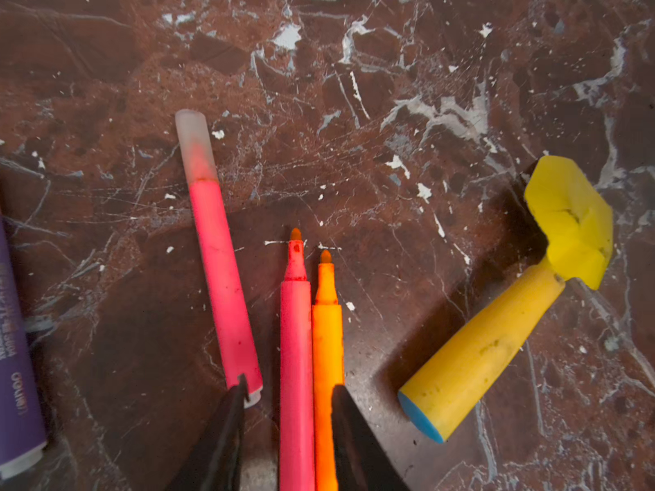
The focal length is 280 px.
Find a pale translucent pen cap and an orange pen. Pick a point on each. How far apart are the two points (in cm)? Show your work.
Pale translucent pen cap: pixel (189, 120), depth ≈ 14.3 cm
Orange pen: pixel (326, 311), depth ≈ 13.4 cm
Gap across the image ≈ 11.4 cm
Depth gap = 14.3 - 13.4 = 0.9 cm
Distance = sqrt(gap across the image^2 + depth gap^2) = sqrt(11.4^2 + 0.9^2) = 11.4 cm
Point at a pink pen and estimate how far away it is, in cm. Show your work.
Location: (228, 304)
Edge pixels: (185, 109), (249, 406)
Size in pixels = sqrt((249 - 185)^2 + (406 - 109)^2) = 304 px
True size ≈ 14.0 cm
Depth = focal length * true size / size in pixels = 280 * 14.0 / 304 = 12.9 cm
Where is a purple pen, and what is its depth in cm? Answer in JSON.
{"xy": [15, 432], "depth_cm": 10.3}
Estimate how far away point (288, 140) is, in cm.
16.1
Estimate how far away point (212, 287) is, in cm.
12.7
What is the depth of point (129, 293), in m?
0.130
